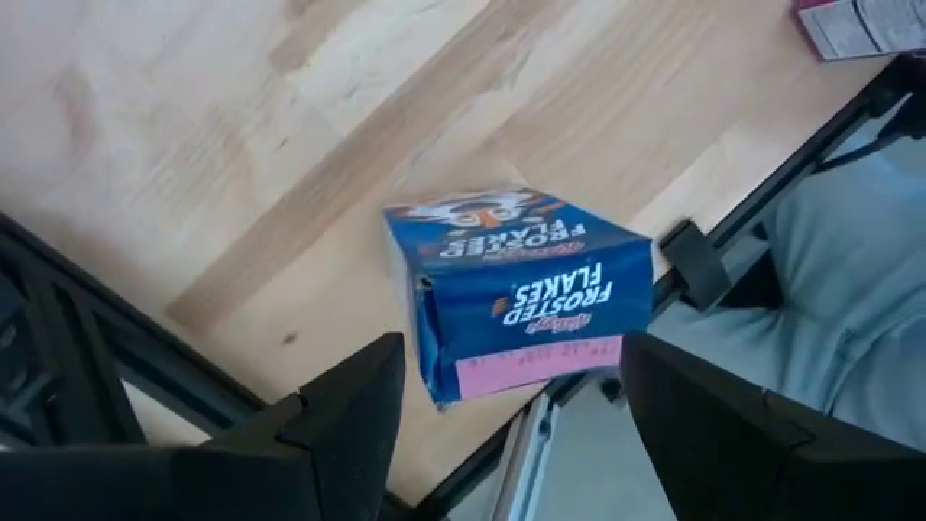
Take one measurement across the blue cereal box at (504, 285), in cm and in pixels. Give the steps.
Actual span ~ 6.9 cm
Edge pixels: (410, 307), (649, 252)
Span in pixels = sqrt((649 - 410)**2 + (307 - 252)**2) = 245 px
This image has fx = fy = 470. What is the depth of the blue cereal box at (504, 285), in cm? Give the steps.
Depth = focal length * actual span / span in pixels = 470 * 6.9 / 245 = 13.2 cm
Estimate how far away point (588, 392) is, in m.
0.295
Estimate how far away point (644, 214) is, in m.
0.269
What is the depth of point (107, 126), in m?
0.196
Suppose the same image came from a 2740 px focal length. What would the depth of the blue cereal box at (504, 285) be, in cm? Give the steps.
Depth = focal length * actual span / span in pixels = 2740 * 6.9 / 245 = 77.2 cm
